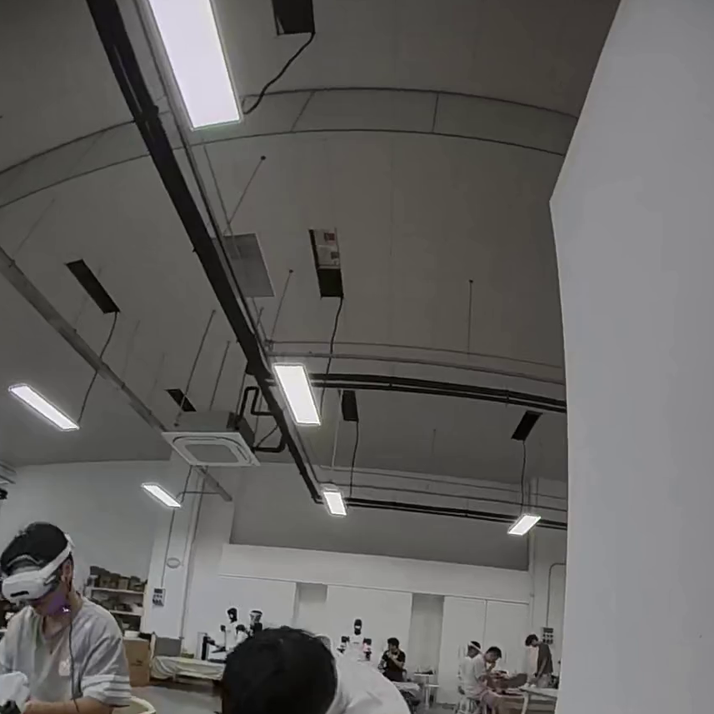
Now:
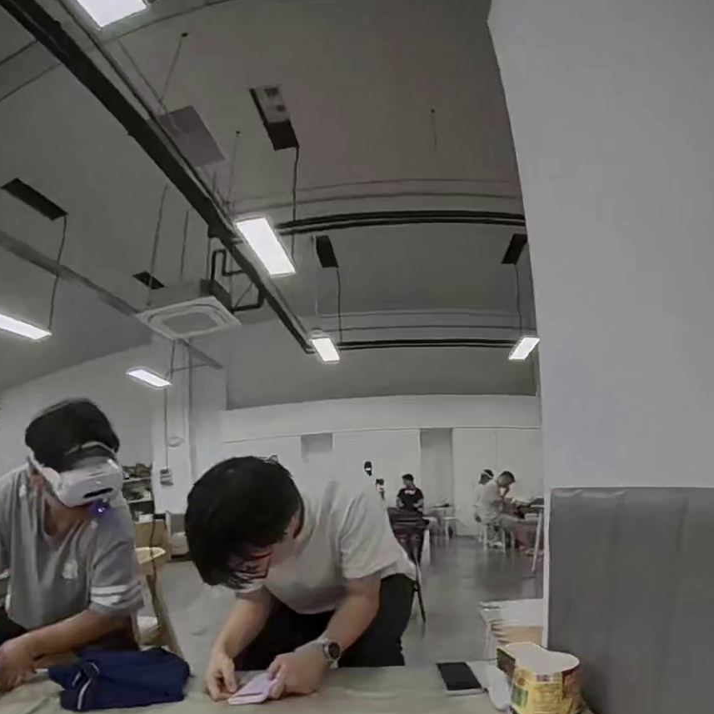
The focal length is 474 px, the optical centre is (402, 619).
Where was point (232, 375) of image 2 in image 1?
[241, 510]
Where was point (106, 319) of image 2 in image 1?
[133, 427]
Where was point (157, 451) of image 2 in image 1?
[154, 569]
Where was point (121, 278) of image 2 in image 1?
[155, 390]
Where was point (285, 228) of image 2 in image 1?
[318, 380]
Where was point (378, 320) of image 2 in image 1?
[388, 481]
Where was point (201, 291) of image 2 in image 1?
[228, 424]
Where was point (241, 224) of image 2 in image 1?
[278, 367]
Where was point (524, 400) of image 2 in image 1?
[516, 575]
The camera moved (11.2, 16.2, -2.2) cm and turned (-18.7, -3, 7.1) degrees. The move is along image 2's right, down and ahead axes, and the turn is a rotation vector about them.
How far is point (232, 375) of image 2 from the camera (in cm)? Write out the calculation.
Same point in image 1: (241, 510)
Lens distortion: too large to triangulate
Depth by eye ~ 832.3 cm
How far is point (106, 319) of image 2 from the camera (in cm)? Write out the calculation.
Same point in image 1: (133, 427)
Lens distortion: too large to triangulate
Depth by eye ~ 695.7 cm
